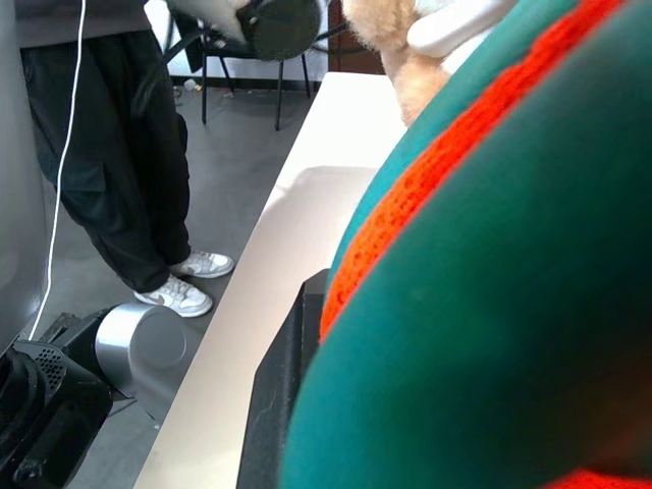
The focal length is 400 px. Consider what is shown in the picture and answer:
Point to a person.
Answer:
(113, 153)

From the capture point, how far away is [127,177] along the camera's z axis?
86.5cm

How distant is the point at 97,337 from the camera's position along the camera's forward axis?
346 millimetres

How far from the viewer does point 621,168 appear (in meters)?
0.049

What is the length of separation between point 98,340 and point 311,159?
28.8cm

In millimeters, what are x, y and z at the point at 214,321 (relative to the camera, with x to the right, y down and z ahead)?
(-89, 65, 338)

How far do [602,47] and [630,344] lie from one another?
0.039 metres

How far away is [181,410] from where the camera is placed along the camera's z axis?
270mm

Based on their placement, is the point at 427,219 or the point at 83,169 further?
the point at 83,169

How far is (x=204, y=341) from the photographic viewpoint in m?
0.325

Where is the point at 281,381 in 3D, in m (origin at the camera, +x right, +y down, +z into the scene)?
(-0.006, 0.022, 0.063)

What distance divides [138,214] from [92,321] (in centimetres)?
63.6

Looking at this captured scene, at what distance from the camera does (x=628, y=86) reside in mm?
47

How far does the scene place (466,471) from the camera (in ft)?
0.194

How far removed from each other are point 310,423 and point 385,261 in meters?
0.027

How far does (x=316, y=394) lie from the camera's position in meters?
0.062

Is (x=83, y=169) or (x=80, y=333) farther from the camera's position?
(x=83, y=169)

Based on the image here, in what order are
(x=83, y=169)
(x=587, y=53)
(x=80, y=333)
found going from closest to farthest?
1. (x=587, y=53)
2. (x=80, y=333)
3. (x=83, y=169)
